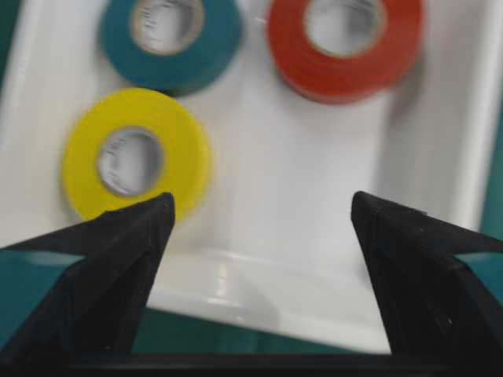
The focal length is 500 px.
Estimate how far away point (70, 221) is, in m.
0.267
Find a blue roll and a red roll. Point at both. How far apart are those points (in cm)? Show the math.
Blue roll: pixel (181, 71), depth: about 24.6 cm
Red roll: pixel (325, 78), depth: about 23.1 cm
Difference across the image: about 6.9 cm
Depth difference = 24.6 - 23.1 = 1.5 cm
Distance = sqrt(difference across the image^2 + depth difference^2) = sqrt(6.9^2 + 1.5^2) = 7.1 cm
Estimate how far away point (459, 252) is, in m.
0.101
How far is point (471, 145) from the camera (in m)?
0.197
